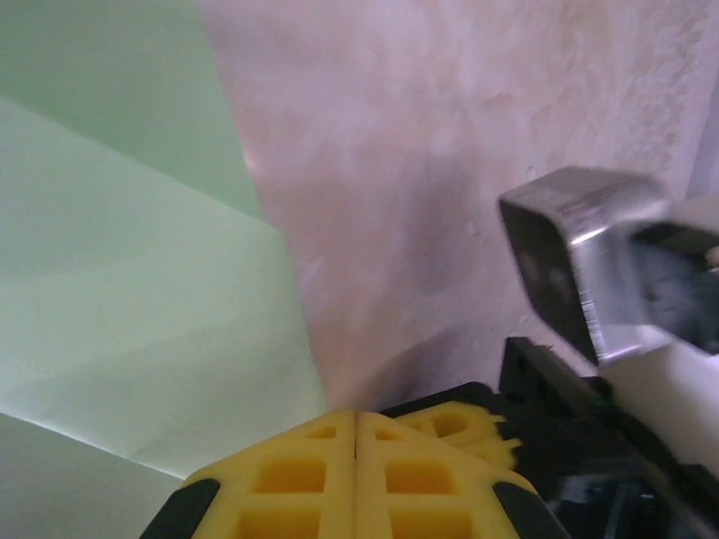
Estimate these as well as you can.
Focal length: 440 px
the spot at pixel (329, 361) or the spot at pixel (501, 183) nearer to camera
the spot at pixel (329, 361)
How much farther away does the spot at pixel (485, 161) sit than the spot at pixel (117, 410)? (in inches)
3.1 inches
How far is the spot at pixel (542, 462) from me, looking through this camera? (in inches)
4.2 inches
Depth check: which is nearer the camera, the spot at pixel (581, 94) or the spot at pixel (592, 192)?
the spot at pixel (592, 192)
